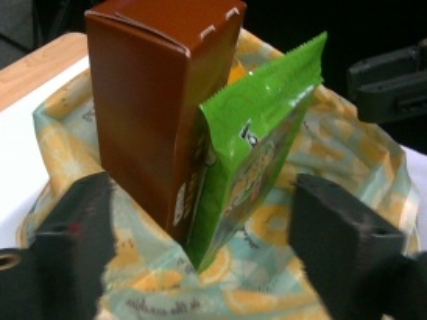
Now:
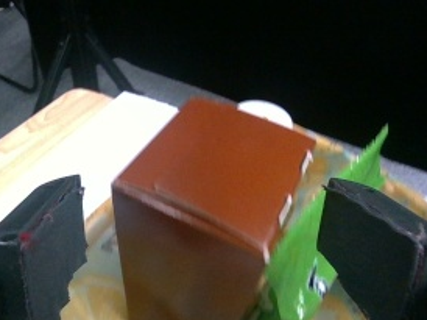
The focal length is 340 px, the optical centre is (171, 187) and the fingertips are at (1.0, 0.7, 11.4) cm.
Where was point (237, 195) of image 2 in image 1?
[174, 20]
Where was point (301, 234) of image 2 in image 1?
[236, 93]
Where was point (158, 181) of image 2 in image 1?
[117, 9]
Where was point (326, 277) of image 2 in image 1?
[257, 134]
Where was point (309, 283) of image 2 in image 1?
[241, 134]
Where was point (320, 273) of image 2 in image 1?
[252, 130]
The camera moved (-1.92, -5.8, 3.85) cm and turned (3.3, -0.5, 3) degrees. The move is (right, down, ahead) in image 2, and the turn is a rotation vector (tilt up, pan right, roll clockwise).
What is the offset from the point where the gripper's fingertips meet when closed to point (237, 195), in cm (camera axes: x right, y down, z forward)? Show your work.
In image 1: (174, 20)
Lens distortion: small
Without the rotation = (174, 20) rotated by (-3.3, 0.5, -3) degrees = (169, 44)
Parallax in y = 44 - 195 = -151 px
Pixels from centre = 44 - 187 = -143 px
Depth = (focal length * move down - pixels from centre * move ahead) / parallax = (340 * (-5.8) - (-143) * 3.85) / (-151) = (-1972 - (-550.55)) / (-151) = -1421.45 / (-151) = 9.4 cm
Right of the camera = (x - centre x) * depth / focal length = (237 - 171) * 9.4 / 340 = 1.8 cm
Down from the camera = (y - centre y) * depth / focal length = (195 - 187) * 9.4 / 340 = 0.2 cm
Offset = (right, down, depth) - fingertips = (1.8, 0.2, 9.4) - (1.0, 0.7, 11.4) = (0.8, -0.5, -2.0) cm
Between the fingers? maybe
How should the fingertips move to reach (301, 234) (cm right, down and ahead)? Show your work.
In image 1: (236, 93)
Lens distortion: small
Without the rotation = (236, 93) rotated by (-3.3, 0.5, -3) degrees = (234, 110)
Parallax in y = 110 - 234 = -124 px
Pixels from centre = 110 - 187 = -77 px
Depth = (focal length * move down - pixels from centre * move ahead) / parallax = (340 * (-5.8) - (-77) * 3.85) / (-124) = (-1972 - (-296.45)) / (-124) = -1675.55 / (-124) = 13.5 cm
Right of the camera = (x - centre x) * depth / focal length = (301 - 171) * 13.5 / 340 = 5.2 cm
Down from the camera = (y - centre y) * depth / focal length = (234 - 187) * 13.5 / 340 = 1.9 cm
Offset = (right, down, depth) - fingertips = (5.2, 1.9, 13.5) - (1.0, 0.7, 11.4) = (4.2, 1.2, 2.1) cm
Between the fingers? no
